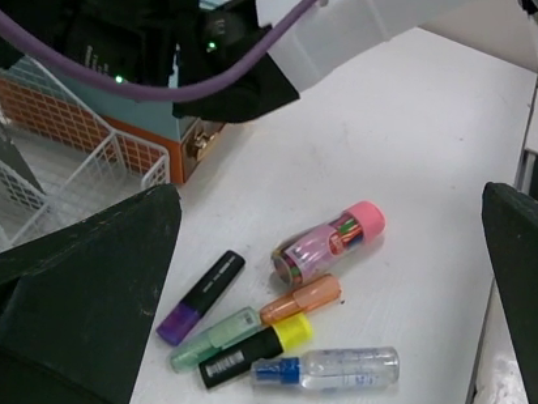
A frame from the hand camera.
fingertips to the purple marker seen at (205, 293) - 38.6cm
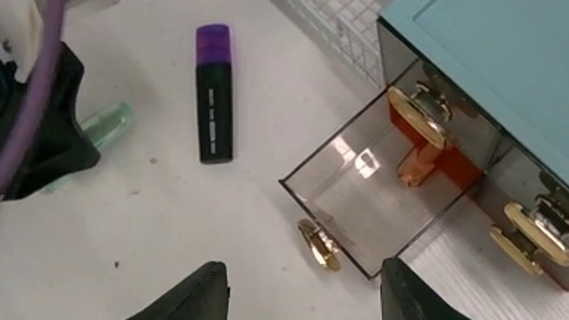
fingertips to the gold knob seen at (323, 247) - 21.0cm
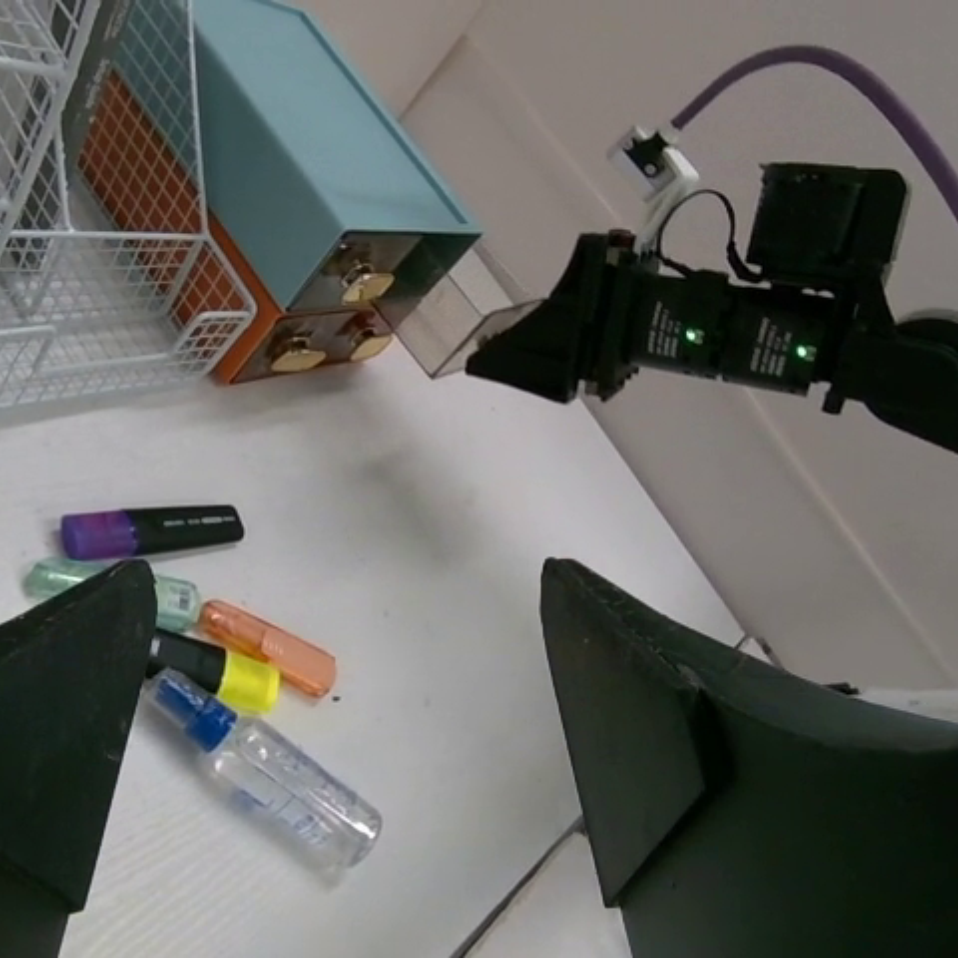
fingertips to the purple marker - 28.3cm
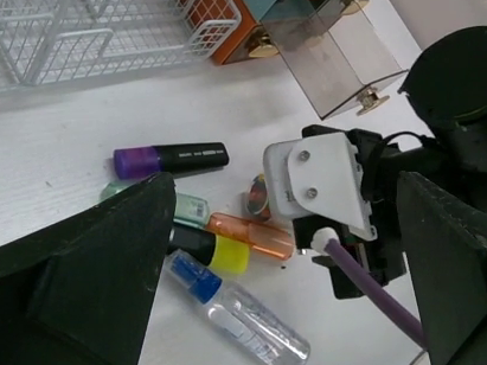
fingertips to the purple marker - 26.3cm
